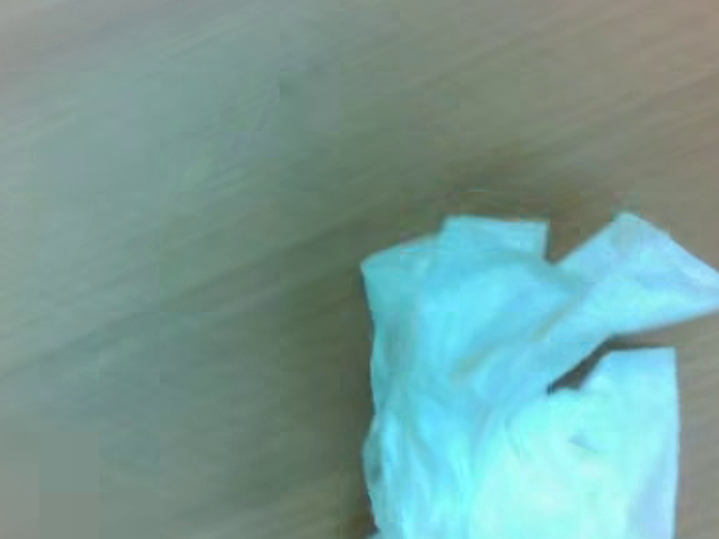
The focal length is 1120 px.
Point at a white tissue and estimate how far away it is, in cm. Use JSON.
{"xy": [524, 502], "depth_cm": 16.9}
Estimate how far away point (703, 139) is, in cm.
20.0
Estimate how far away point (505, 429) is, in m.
0.171
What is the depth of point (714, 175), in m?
0.200
